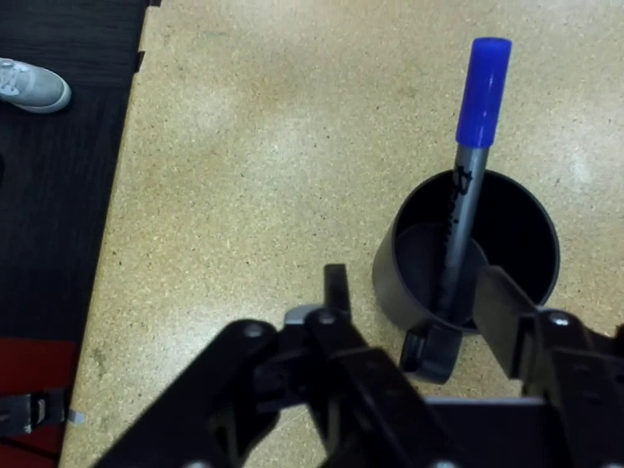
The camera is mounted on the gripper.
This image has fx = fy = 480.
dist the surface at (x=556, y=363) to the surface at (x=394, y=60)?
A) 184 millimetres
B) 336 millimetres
B
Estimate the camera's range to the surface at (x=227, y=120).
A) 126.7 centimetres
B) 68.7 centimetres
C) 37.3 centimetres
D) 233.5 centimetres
C
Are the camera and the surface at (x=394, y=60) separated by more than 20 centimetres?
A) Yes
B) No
A
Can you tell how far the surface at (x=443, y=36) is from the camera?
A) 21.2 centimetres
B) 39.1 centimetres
B
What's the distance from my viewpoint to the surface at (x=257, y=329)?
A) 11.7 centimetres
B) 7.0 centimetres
A
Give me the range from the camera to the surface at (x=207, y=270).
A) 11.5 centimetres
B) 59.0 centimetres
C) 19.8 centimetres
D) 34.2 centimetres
D
